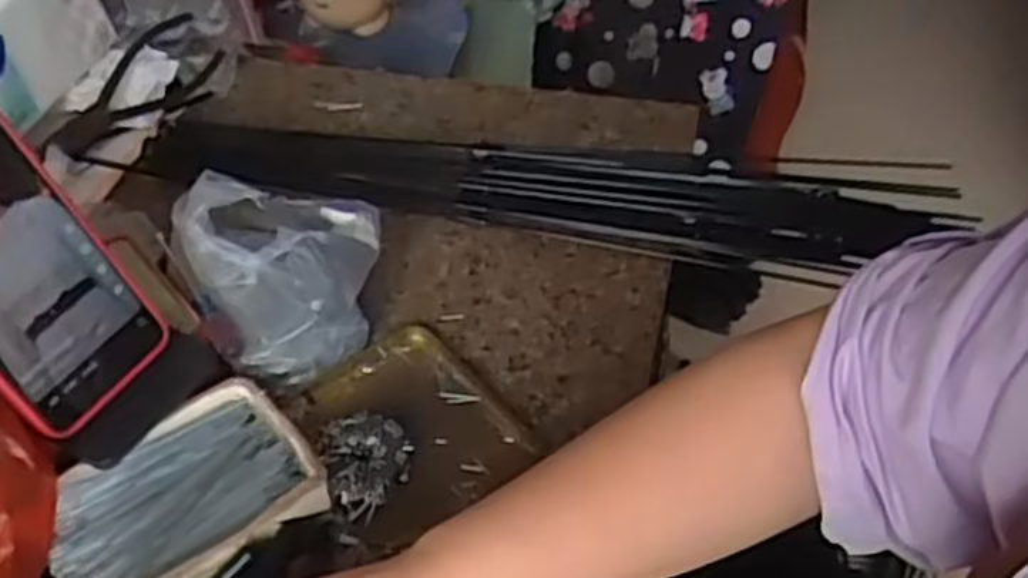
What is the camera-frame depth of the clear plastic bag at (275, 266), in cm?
57.6
